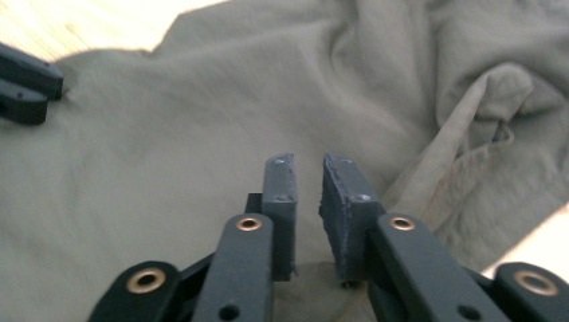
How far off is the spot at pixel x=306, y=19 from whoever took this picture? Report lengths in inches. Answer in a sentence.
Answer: In this image, the depth of the spot at pixel x=306, y=19 is roughly 7.9 in.
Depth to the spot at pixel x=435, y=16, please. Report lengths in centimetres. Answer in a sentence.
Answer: The spot at pixel x=435, y=16 is at a depth of 17.3 cm.
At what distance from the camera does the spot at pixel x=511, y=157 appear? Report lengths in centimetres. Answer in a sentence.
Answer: The camera sees the spot at pixel x=511, y=157 at a depth of 14.4 cm.
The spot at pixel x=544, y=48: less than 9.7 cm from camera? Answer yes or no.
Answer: no
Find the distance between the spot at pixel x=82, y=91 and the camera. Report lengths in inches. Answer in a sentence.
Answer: The distance between the lens and the spot at pixel x=82, y=91 is 7.5 in.
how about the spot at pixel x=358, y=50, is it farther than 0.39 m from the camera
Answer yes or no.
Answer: no
